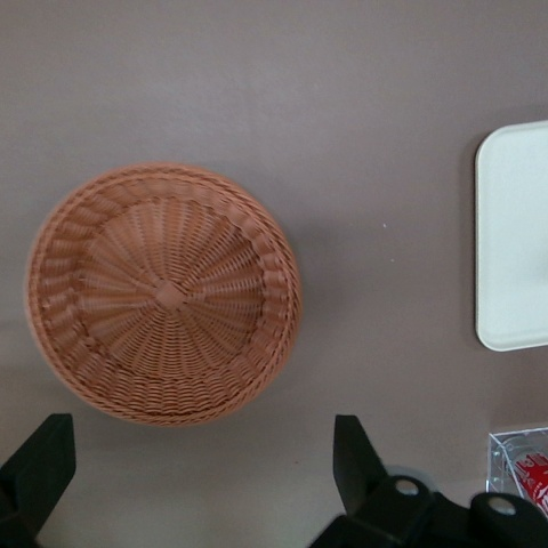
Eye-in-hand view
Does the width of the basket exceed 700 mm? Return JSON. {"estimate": false}
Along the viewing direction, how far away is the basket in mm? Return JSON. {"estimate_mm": 513}
